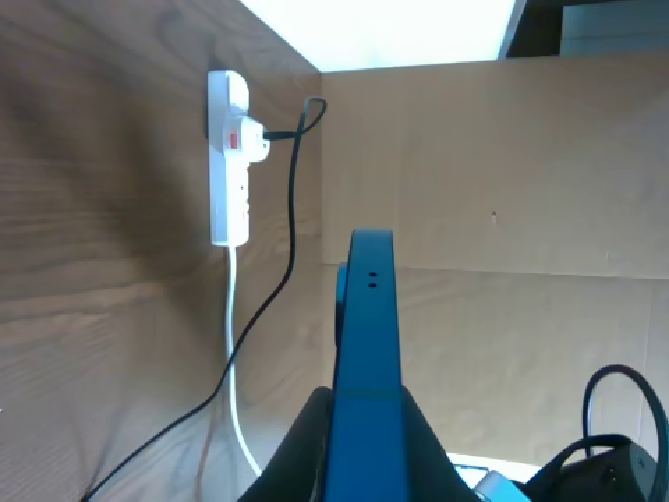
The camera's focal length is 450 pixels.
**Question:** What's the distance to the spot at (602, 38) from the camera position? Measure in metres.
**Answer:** About 2.316m.

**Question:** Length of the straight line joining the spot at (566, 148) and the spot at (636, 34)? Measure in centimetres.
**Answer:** About 206.8cm.

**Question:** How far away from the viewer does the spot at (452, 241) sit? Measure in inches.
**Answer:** About 35.9in.

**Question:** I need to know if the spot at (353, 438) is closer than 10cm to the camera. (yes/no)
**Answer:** Yes.

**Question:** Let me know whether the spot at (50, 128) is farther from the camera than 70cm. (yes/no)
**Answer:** No.

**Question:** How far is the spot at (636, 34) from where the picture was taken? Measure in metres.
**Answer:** About 2.269m.

